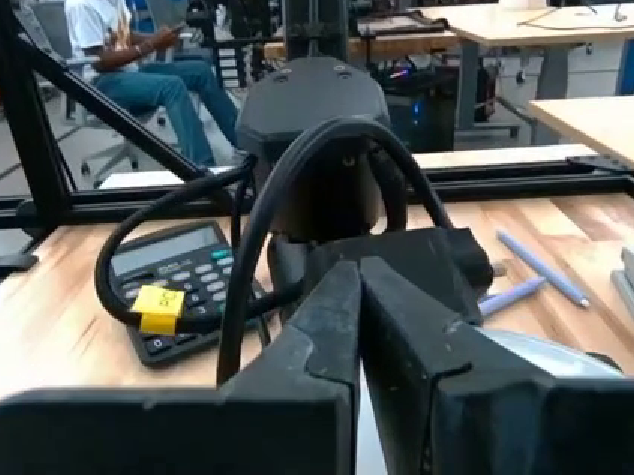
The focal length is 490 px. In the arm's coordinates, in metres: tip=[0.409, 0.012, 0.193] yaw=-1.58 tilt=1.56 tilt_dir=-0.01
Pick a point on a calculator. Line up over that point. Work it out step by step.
Calculator: at (179, 258)
Spot straight below the gripper: below the image
Error right in the image ≈ -0.146 m
Error up in the image ≈ 0.318 m
Image right, in the arm's axes = (cos(yaw), sin(yaw)) = (cos(-1.58), sin(-1.58)) = (-0.009, -1.000)
Image up, in the arm's axes = (-sin(yaw), cos(yaw)) = (1.000, -0.009)
Move = error right × image right + error up × image up = -0.146 × (-0.009, -1.000) + 0.318 × (1.000, -0.009) = (0.319, 0.143) m
New position = tip + move = (0.409, 0.012) + (0.319, 0.143) = (0.728, 0.155) m
Distance to move = √(0.319² + 0.143²) = 0.350 m
Lined up to begin with (within 0.02 m)? 0.350 ≥ 0.02, so no
